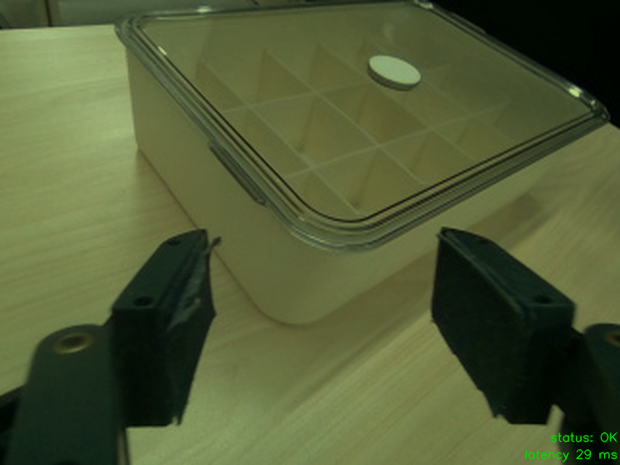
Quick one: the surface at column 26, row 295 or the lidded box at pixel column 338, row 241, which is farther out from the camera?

I'd go with the surface at column 26, row 295.

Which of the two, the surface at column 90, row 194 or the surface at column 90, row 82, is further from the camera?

It would be the surface at column 90, row 82.

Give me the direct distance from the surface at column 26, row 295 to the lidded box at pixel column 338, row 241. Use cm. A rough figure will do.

It's about 15 cm.

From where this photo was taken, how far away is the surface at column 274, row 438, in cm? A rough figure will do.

18 cm or so.

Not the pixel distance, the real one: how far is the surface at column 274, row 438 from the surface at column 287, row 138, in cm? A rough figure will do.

It comes to 20 cm.

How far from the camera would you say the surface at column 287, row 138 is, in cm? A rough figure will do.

Roughly 31 cm.

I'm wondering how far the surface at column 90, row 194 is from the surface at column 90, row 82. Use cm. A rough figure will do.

My estimate is 12 cm.

